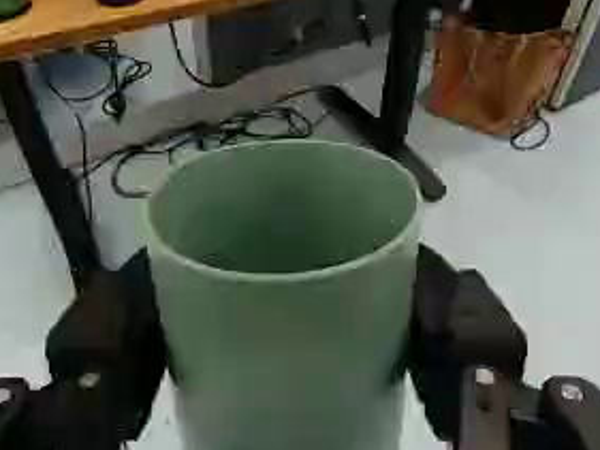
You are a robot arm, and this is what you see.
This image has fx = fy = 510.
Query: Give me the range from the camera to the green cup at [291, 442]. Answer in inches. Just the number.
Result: 5.1
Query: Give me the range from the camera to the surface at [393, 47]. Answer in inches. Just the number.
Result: 47.5
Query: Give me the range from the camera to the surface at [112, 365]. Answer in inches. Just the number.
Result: 5.0
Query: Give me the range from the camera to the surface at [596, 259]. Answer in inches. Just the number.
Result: 51.5
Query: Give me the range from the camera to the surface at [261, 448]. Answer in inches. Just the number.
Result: 5.2
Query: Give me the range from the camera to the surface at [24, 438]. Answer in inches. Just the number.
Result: 4.7
